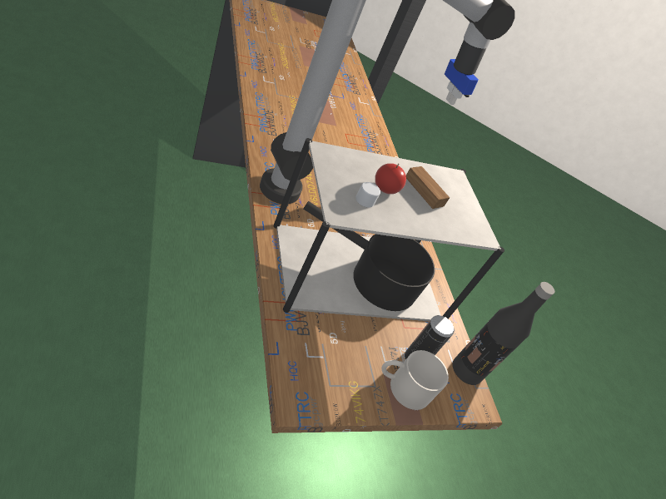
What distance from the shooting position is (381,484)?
1.906 metres

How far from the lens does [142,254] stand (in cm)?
223.0

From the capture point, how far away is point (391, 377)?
110.8 centimetres

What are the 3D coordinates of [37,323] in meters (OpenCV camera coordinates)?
(-1.024, 0.258, 1.874)

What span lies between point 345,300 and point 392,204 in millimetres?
263

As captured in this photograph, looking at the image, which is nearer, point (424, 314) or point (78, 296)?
point (424, 314)

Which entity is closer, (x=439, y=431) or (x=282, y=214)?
(x=282, y=214)

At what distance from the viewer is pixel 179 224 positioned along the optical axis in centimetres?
240.7

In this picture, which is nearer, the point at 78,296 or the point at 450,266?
the point at 78,296

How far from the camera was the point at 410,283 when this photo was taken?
1335 mm

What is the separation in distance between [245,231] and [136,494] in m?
1.227

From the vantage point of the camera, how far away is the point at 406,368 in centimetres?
106.5

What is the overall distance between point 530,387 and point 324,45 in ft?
6.367

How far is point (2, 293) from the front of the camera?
1904 millimetres

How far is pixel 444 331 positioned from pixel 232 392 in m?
1.099

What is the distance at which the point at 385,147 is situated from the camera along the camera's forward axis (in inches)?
68.93

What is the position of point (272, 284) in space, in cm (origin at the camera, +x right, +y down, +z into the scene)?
(-13.3, 7.6, 119.7)

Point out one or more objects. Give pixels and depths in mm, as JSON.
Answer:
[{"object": "cylinder", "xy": [368, 195], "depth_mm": 1036}, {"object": "block", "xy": [427, 187], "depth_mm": 1131}, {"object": "mug", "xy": [423, 373], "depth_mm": 1150}, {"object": "bottle", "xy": [499, 337], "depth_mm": 1085}]
